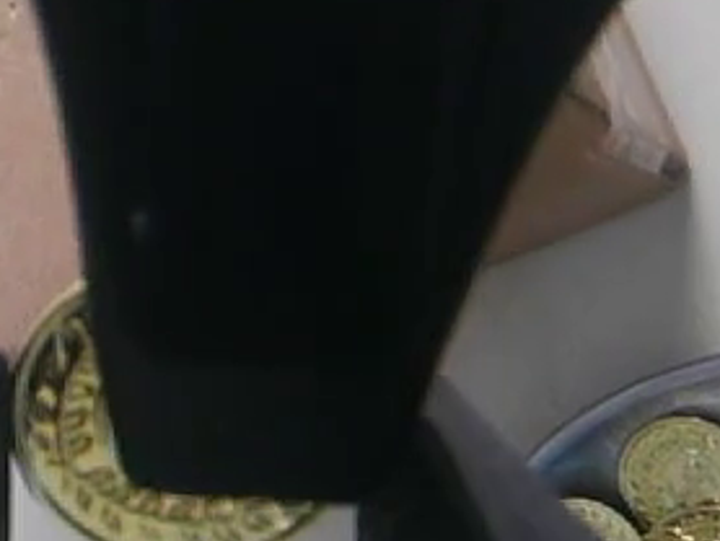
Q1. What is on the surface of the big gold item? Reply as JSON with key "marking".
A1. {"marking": "raised embossed design"}

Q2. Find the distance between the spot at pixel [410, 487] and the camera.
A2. 10.3 cm

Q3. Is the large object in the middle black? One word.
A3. Yes

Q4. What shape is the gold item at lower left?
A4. Round, like a disc

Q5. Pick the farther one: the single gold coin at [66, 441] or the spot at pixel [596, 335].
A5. The spot at pixel [596, 335]

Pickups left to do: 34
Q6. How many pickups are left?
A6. 34 pickups

